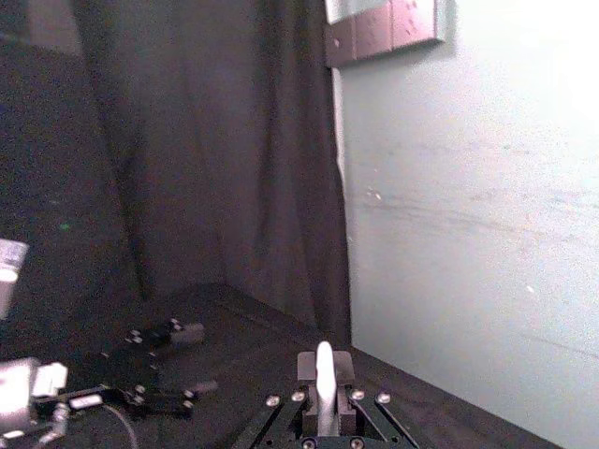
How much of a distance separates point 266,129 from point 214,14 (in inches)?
9.79

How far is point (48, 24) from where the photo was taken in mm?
612

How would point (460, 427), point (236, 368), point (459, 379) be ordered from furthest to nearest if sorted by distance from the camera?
point (459, 379) → point (236, 368) → point (460, 427)

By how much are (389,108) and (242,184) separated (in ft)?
1.181

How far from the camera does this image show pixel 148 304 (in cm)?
77.9

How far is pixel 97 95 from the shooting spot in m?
0.668

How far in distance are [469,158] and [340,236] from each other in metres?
0.337

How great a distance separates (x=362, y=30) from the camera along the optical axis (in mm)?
733

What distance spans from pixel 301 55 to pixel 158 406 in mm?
733

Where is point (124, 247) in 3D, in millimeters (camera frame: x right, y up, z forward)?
(-357, -46, 748)

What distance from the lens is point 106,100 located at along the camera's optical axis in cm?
67.7

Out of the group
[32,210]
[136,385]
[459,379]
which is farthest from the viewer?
[459,379]

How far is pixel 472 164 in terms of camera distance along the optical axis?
669 millimetres

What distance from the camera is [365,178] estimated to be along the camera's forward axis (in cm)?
85.5

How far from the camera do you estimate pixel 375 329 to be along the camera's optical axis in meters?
0.925

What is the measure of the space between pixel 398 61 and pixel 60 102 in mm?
633

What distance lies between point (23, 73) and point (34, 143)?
114mm

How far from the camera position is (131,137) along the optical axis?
28.13 inches

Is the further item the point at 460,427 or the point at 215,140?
the point at 215,140

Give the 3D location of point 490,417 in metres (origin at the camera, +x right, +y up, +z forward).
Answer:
(0.213, -0.214, 0.405)

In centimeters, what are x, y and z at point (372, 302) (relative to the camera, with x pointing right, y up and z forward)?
(18.1, -19.3, 91.5)

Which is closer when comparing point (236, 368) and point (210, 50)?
point (236, 368)

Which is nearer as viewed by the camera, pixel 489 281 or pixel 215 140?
pixel 489 281
